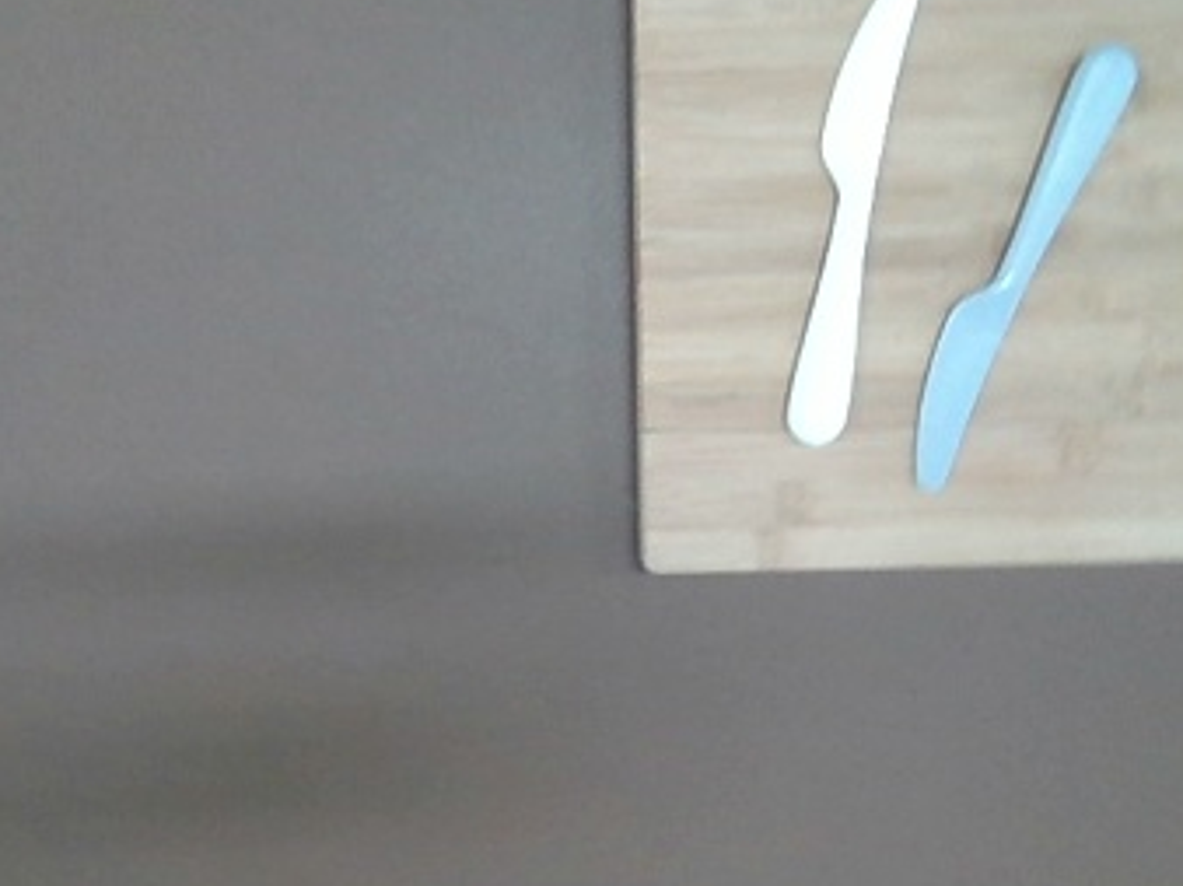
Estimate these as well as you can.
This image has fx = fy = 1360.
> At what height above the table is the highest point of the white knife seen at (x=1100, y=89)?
0.017 m
